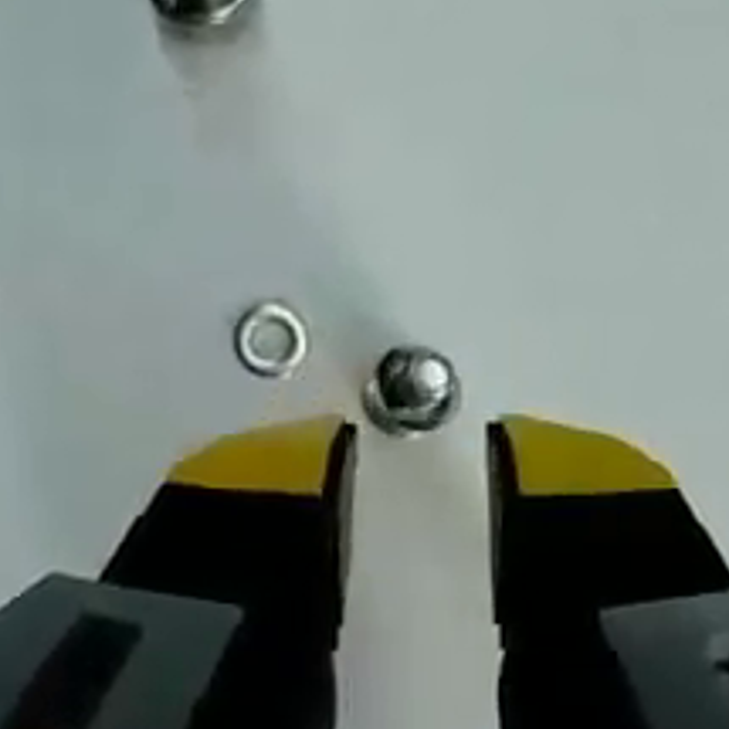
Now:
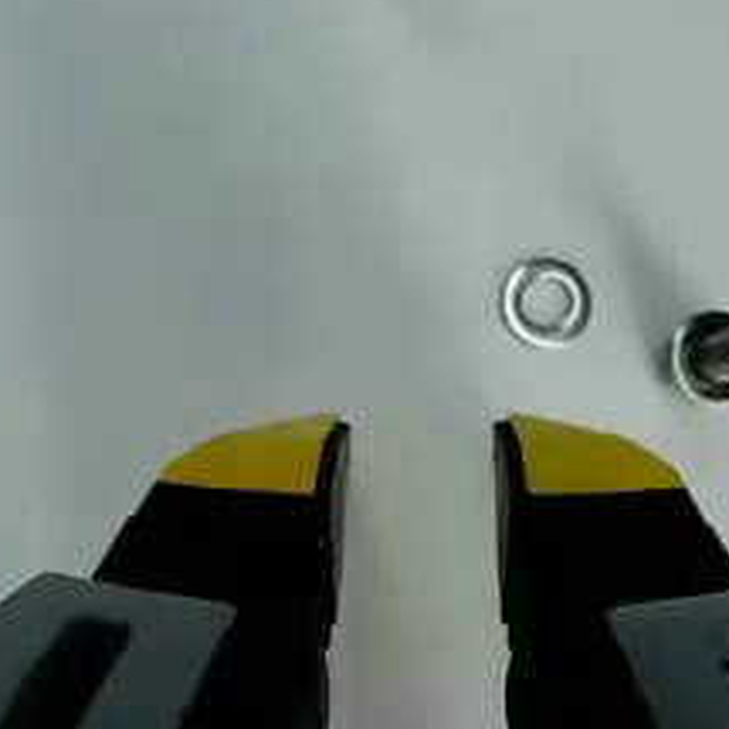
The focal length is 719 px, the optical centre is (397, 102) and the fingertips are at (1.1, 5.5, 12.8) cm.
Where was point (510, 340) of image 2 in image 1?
[250, 373]
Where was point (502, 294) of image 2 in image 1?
[237, 335]
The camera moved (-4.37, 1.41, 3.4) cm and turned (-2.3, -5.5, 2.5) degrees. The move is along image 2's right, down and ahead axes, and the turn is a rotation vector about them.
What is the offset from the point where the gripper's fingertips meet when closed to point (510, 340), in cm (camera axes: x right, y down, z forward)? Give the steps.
Same point in image 1: (250, 373)
Lens distortion: too large to triangulate
Depth: about 14.2 cm
Right of the camera: about 2.3 cm
Down from the camera: about 5.0 cm
From the fingertips = (right, down, depth) - fingertips = (2.3, 5.0, 14.2) - (1.1, 5.5, 12.8) = (1.2, -0.5, 1.4) cm
Between the fingers? maybe
